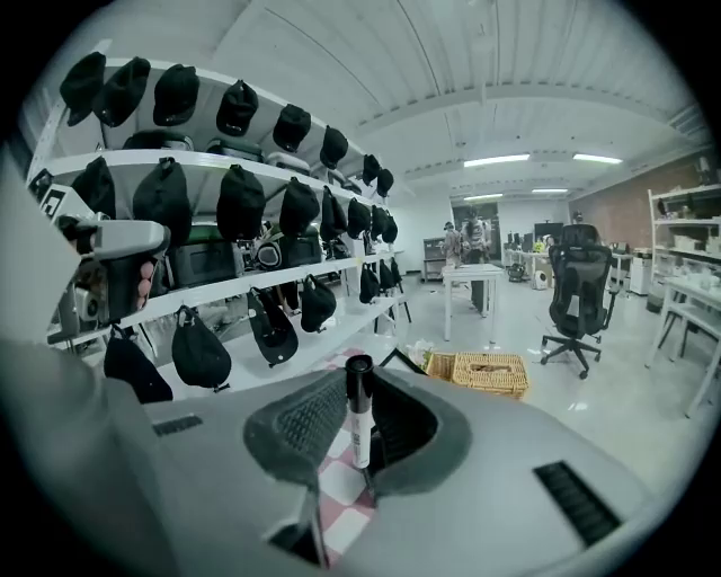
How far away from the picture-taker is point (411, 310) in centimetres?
279.8

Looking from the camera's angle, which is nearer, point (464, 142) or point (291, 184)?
point (291, 184)

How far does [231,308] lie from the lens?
2515mm

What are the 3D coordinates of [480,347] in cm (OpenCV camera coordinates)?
(124.2, 64.2, 146.3)

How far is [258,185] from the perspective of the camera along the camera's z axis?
423 millimetres

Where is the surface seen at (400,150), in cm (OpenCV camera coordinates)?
(75.1, -245.4, 256.6)

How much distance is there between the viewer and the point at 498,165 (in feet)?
8.707

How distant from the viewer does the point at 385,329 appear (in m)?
2.159

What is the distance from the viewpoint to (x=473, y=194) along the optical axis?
381.7 cm

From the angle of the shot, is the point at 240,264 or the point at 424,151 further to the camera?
the point at 424,151

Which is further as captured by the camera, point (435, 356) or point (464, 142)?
point (464, 142)

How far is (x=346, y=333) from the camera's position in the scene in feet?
3.143

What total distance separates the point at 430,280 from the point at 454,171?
9.353 ft

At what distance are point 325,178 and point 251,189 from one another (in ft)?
2.152

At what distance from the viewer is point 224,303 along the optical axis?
236.5cm

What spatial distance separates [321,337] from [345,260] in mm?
454

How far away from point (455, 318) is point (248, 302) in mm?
2499

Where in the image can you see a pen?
[358,418]
